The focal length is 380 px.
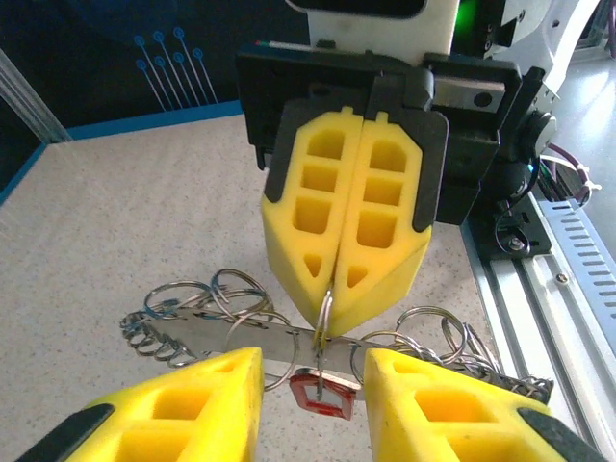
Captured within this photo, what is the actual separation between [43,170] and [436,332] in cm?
70.9

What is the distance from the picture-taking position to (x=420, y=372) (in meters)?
0.077

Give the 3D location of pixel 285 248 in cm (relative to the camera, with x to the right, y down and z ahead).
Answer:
(-0.6, 0.5, 10.5)

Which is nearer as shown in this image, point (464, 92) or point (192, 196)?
point (464, 92)

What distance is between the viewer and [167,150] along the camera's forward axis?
634 mm

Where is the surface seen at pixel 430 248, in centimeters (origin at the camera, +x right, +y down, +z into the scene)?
(13.4, 2.0, 40.8)

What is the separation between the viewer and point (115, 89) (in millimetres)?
711

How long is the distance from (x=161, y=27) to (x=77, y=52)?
0.169 metres

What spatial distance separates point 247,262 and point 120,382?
17.9 centimetres

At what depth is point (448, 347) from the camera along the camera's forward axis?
0.338 meters

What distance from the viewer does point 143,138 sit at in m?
0.675

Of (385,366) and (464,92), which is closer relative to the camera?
(385,366)

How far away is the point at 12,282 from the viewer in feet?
1.633

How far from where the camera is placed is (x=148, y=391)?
0.227 ft

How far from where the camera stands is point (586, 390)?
0.967 feet

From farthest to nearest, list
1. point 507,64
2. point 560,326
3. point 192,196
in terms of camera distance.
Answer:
point 192,196 > point 560,326 > point 507,64

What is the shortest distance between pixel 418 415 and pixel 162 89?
769mm

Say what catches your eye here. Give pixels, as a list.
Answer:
- key (326,394)
